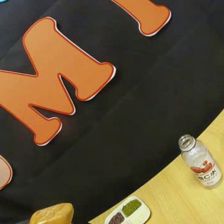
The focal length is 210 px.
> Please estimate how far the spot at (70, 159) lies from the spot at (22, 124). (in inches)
About 8 in apart.
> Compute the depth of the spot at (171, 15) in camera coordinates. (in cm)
Estimated at 59 cm.
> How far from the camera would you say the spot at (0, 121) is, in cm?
Depth: 57 cm.
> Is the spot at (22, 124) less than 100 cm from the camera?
Yes.
